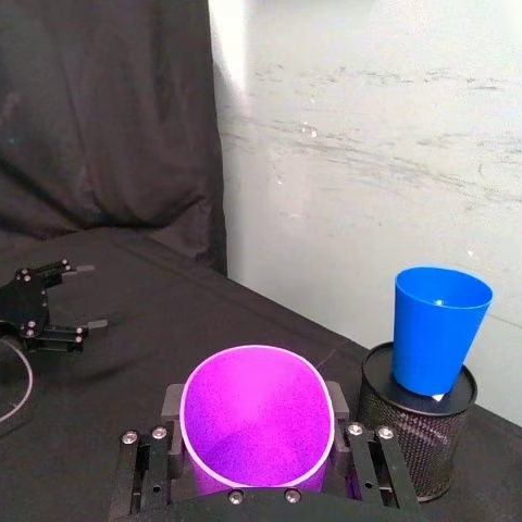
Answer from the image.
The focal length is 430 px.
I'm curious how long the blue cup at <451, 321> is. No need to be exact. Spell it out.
nine centimetres
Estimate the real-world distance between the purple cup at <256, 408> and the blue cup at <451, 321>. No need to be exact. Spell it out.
seventeen centimetres
